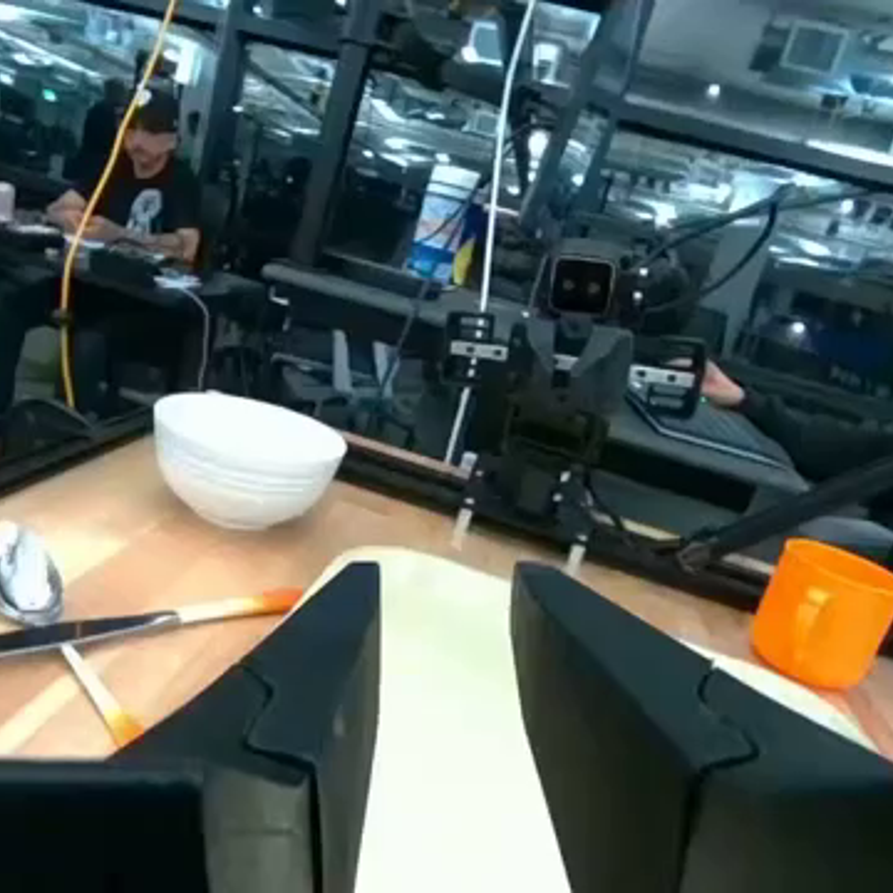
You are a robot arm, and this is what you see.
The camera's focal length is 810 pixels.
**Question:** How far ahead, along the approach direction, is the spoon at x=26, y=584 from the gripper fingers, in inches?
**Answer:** About 11.5 inches along the axis.

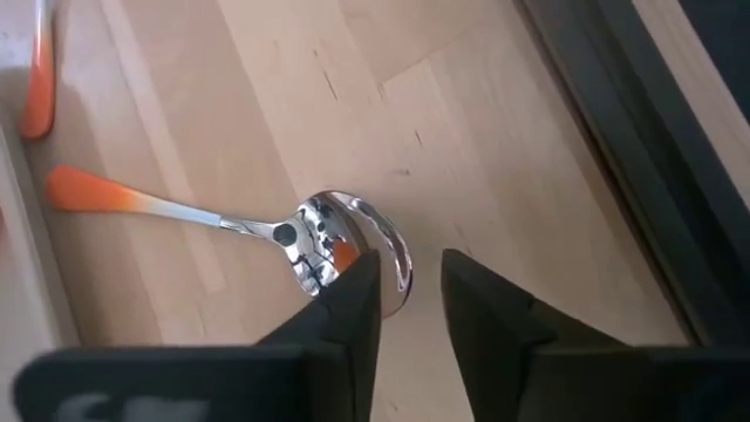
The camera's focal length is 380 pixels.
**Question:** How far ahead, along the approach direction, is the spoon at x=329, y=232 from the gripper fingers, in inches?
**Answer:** About 0.8 inches along the axis.

